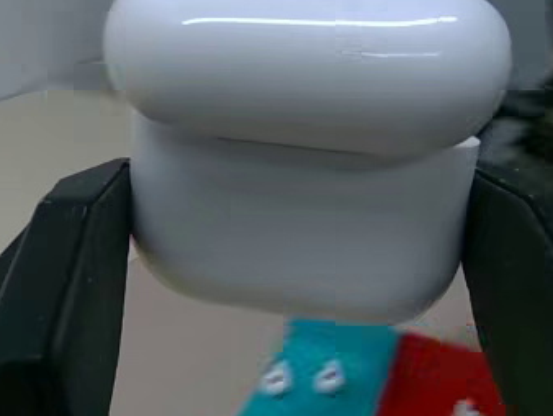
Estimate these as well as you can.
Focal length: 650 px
Q: Checking: how far is the white case at pixel (303, 153) from my camera right now? Report lengths in cm. Reply in plain English.
A: It's 9 centimetres away.
Q: How far back from the lens is point (342, 275)? Report lengths in cm. Reply in plain English.
A: Roughly 9 centimetres.
Q: Range to point (432, 192)? Report lengths in cm. Reply in plain English.
A: It's about 9 centimetres away.
Q: If I'm looking through this camera, how far away is point (220, 233)? Report lengths in cm. Reply in plain English.
A: I'd say 9 centimetres.
Q: Is the camera more than 5 centimetres away from point (123, 248)?
A: Yes
Q: So how far is point (432, 192) from the white case at pixel (303, 153)? Report lengths in cm. Reply in plain English.
A: About 2 centimetres, straight-line.
Q: Determine whether point (187, 277) is positioned at a distance of less than 4 centimetres from the camera.
A: No
